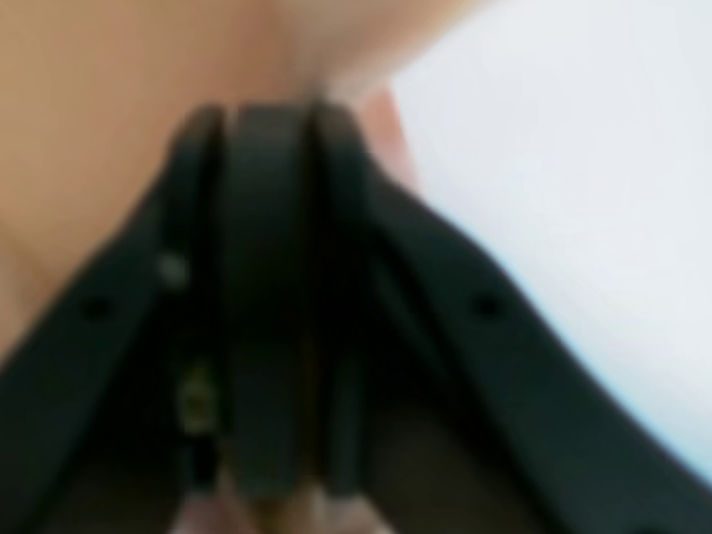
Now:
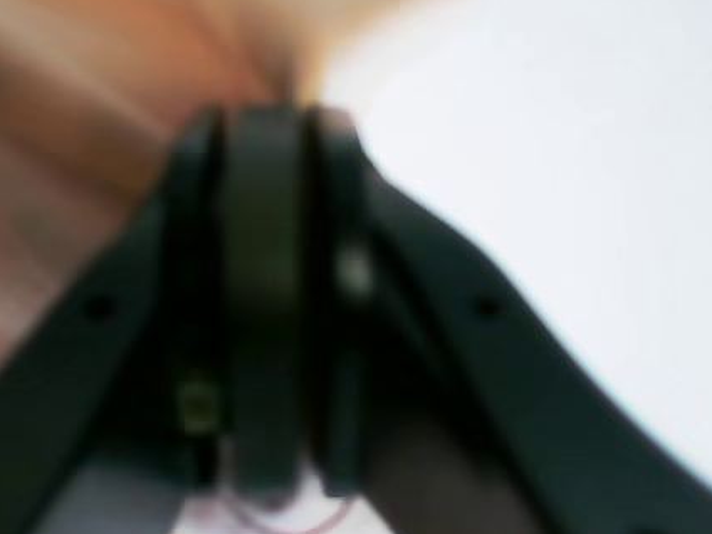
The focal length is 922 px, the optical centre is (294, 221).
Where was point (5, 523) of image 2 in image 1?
on the gripper
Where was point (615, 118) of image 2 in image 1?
out of view
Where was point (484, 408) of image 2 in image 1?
on the gripper
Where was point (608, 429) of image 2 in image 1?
on the gripper
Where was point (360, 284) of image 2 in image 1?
on the gripper
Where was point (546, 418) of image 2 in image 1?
on the gripper
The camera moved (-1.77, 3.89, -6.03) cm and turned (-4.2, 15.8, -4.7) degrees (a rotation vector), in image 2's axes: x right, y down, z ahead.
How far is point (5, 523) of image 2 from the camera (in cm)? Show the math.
Same point in image 1: it moves with the camera, so can't triangulate
Estimated depth ~ 6.0 cm
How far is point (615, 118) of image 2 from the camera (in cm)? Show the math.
Same point in image 1: out of view, so can't triangulate
Estimated depth ~ 24.4 cm
